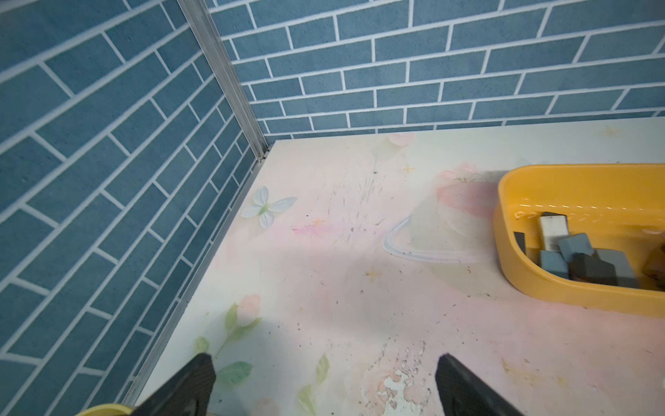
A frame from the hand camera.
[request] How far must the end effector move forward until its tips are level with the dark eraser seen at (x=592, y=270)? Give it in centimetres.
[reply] Around 13.5 cm
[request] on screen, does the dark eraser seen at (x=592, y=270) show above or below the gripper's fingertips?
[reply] Above
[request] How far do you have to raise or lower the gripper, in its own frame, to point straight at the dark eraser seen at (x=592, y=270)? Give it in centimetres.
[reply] Down 7.0 cm
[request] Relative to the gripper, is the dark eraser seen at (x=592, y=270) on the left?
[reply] Nope
